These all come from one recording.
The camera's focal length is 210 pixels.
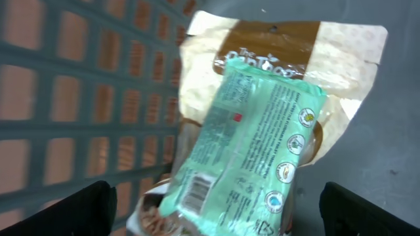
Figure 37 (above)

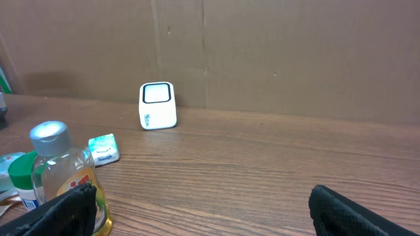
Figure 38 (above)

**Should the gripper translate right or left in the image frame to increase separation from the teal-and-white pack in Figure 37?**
left

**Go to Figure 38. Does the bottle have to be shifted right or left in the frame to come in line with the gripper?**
right

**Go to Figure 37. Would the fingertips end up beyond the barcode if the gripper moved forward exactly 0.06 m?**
Yes

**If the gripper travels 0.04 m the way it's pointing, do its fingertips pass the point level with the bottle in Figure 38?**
No

